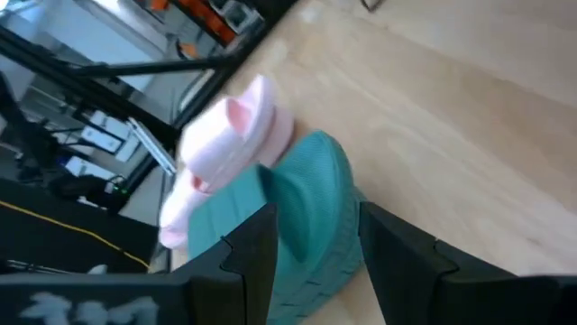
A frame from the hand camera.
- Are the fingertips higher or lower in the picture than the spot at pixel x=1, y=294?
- The fingertips are higher in the picture.
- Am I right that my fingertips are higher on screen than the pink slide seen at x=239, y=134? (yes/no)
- No.
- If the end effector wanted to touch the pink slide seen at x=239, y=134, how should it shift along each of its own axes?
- The gripper should go 6.4 centimeters to the left, 2.2 centimeters down and 20.1 centimeters forward.
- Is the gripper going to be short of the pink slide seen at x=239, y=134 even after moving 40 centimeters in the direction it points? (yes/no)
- no
